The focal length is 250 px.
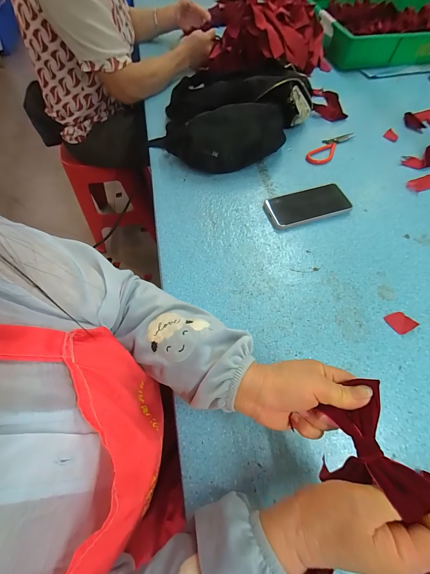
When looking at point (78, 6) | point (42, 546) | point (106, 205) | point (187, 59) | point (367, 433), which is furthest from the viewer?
point (106, 205)

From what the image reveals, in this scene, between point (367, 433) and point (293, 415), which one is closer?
point (367, 433)

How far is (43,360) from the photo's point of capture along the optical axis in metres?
0.191

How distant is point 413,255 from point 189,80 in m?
0.608

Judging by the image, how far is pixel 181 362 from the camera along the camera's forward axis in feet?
0.881

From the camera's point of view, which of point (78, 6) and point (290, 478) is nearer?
point (290, 478)

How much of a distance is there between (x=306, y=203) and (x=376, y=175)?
0.196 m

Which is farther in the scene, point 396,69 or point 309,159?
point 396,69

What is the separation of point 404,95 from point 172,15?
2.395 feet

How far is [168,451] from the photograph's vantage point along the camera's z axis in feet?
1.278

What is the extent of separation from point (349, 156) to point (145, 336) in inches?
23.28

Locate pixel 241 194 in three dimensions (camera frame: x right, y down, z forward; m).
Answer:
(0.056, -0.194, 0.513)

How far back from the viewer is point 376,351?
0.366 meters

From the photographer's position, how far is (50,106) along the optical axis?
2.366 ft

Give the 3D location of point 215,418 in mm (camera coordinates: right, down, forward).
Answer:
(1, 171, 329)

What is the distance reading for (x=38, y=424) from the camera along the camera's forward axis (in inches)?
7.15

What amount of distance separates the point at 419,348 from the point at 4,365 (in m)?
0.489

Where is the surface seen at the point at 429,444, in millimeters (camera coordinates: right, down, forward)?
(271, 198, 311)

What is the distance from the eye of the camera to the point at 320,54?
2.473ft

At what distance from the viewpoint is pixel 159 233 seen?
47.0 cm

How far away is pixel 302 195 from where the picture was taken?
0.499m

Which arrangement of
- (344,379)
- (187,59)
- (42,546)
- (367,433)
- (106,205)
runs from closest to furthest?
(42,546)
(367,433)
(344,379)
(187,59)
(106,205)

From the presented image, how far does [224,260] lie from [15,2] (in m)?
0.731
